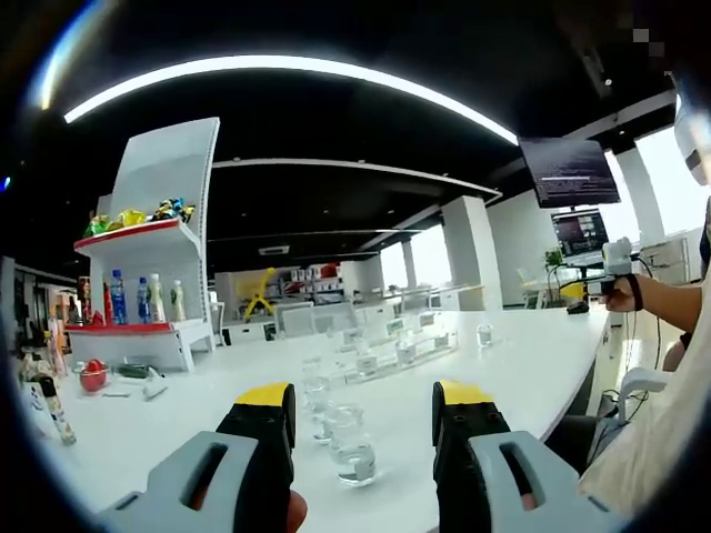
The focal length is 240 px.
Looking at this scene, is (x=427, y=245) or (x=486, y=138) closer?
(x=486, y=138)

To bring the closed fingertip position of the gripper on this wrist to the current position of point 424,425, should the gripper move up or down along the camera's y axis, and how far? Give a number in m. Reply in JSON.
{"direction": "down", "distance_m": 0.170}

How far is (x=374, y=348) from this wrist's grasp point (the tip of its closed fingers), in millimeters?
442

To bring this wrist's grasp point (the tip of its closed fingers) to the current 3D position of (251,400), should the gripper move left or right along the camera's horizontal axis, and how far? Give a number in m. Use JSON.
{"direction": "left", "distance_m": 0.047}

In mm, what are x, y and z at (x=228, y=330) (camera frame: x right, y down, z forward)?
(-1415, 629, 2137)

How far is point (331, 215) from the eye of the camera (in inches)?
192.48

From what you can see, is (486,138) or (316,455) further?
(486,138)

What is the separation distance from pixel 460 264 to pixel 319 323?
4057mm

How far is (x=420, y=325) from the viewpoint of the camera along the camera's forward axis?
0.625 m

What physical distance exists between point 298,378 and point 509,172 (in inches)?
196.28

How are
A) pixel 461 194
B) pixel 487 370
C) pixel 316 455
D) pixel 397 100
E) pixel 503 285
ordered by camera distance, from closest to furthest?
pixel 316 455, pixel 487 370, pixel 397 100, pixel 461 194, pixel 503 285

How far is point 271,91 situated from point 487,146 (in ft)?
10.422

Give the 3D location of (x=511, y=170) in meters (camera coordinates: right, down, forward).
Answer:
(2.946, -1.981, 3.660)

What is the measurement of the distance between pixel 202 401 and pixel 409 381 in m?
0.467

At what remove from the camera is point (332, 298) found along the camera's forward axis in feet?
19.470

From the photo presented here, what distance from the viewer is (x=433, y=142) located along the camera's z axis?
9.687 feet

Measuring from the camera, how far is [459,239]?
15.110 ft

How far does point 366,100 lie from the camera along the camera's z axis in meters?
2.104

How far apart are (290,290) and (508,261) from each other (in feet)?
18.085

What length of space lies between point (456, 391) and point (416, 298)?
298.0 centimetres

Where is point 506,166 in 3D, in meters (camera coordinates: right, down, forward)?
(2.724, -1.987, 3.538)

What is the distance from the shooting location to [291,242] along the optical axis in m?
5.604

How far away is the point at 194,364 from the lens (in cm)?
67.2

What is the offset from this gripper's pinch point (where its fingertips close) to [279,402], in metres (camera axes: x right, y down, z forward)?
(-0.034, 0.008, -0.037)

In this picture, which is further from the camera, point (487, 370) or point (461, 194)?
point (461, 194)

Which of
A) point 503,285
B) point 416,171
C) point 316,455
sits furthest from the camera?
point 503,285

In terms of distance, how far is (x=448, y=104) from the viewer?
5.868ft
